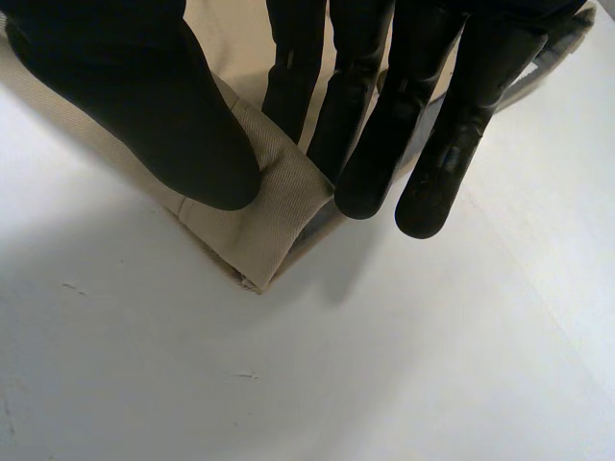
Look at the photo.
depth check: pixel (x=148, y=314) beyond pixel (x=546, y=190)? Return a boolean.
false
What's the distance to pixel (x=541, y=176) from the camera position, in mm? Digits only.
268
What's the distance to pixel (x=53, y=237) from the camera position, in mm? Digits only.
124
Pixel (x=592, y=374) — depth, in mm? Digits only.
208
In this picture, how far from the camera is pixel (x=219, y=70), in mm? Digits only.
183
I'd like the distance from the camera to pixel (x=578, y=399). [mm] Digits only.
196
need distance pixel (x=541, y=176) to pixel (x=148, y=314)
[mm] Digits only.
271
